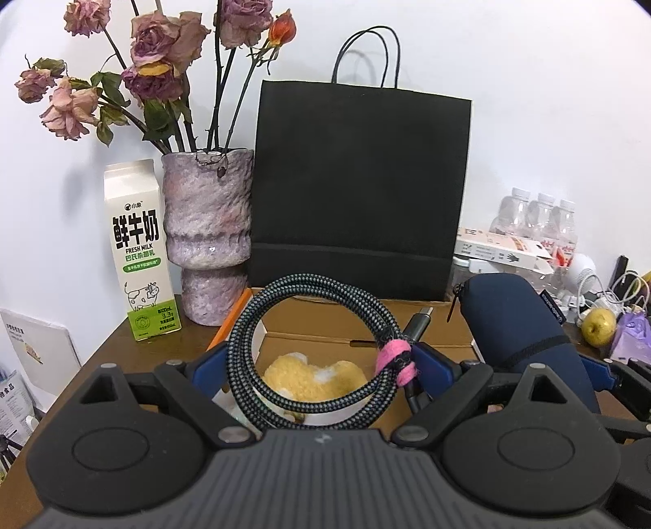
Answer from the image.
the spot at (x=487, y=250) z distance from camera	35.5 centimeters
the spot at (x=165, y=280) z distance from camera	35.8 centimeters
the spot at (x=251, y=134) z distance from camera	42.0 centimeters
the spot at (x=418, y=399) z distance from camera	12.3 centimeters
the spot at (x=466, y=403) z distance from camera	7.0 centimeters
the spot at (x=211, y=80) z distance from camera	38.2 centimeters
